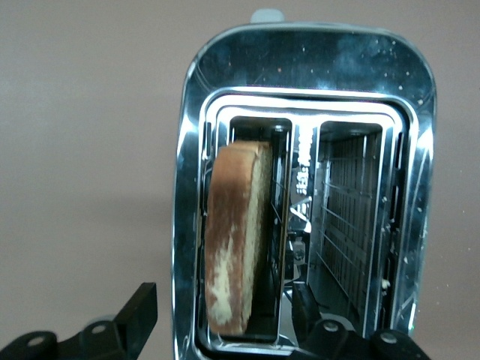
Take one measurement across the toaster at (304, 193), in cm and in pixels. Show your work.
Real size ~ 14.9 cm
Edges: (174, 188), (428, 198)
Apparent size = sqrt((428 - 174)**2 + (198 - 188)**2) = 254 px
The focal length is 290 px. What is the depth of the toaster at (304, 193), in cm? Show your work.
Depth = focal length * real size / apparent size = 290 * 14.9 / 254 = 17.0 cm
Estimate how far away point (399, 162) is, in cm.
16.6
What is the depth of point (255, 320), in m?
0.180
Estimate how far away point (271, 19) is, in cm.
21.1
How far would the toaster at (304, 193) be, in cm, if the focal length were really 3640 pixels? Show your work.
Depth = focal length * real size / apparent size = 3640 * 14.9 / 254 = 213.5 cm
